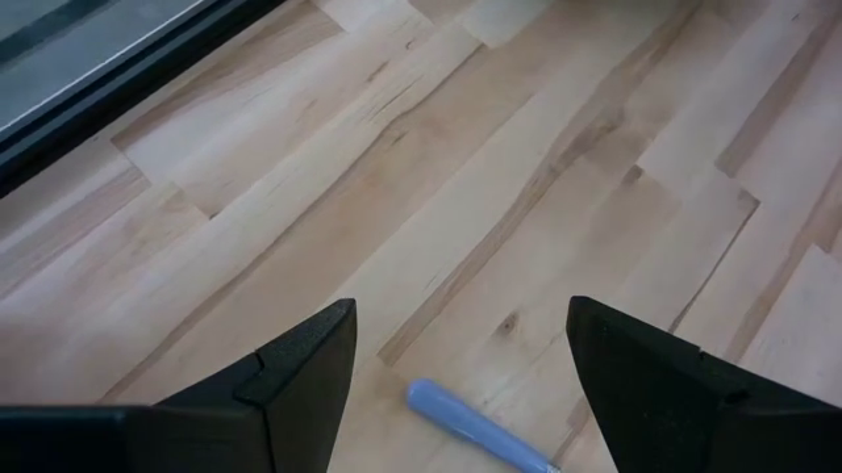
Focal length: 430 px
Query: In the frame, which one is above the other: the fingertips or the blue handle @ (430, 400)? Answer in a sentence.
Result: The fingertips appear above the blue handle @ (430, 400) in the frame.
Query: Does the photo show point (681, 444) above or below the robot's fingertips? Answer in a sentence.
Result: Point (681, 444) appears below the robot's fingertips in the photo.
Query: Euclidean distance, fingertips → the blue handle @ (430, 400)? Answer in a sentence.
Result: Distance from the claw tips to the blue handle @ (430, 400) is estimated at 15.0 centimeters.
